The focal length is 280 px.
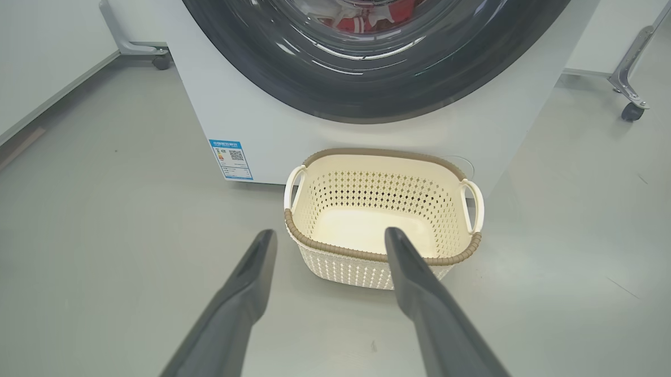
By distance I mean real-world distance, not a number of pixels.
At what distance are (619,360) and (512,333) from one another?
0.545 ft

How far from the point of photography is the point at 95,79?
1.014 metres

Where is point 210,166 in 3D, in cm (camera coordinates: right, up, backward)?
(-31.1, 5.4, -68.6)

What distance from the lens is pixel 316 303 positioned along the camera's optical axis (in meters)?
0.451

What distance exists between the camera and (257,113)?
475 millimetres

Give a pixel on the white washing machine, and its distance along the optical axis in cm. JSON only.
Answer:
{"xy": [260, 119], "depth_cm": 48.3}

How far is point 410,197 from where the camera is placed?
551 millimetres

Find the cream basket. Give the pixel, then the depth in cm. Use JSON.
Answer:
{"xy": [384, 153], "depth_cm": 50.6}

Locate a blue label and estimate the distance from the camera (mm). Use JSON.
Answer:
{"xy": [230, 158], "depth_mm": 564}

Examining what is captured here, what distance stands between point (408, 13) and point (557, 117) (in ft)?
2.498

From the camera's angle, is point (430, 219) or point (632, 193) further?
point (632, 193)

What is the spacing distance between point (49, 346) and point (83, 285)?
10.5 centimetres

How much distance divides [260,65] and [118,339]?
0.472 meters

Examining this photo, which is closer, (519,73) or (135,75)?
(519,73)

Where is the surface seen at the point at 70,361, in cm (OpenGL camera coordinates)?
(-40.6, -26.4, -37.4)

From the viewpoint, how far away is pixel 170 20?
38.1 centimetres

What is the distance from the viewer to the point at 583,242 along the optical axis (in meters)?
0.547

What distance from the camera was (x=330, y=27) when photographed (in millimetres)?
395

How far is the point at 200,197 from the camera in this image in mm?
614

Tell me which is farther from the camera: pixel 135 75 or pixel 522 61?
pixel 135 75
